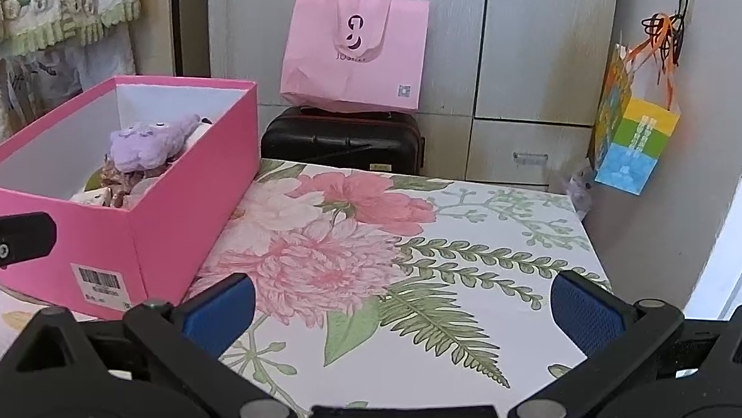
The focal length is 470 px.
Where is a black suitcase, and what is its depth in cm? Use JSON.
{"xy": [375, 141], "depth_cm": 100.6}
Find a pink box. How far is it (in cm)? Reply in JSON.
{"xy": [148, 252], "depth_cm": 28.4}
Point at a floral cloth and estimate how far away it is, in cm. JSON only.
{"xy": [402, 291], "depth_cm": 38.6}
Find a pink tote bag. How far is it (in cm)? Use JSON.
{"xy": [354, 50], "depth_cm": 101.4}
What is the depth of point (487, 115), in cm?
120.3
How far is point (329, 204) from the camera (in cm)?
49.9
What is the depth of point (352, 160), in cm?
100.8
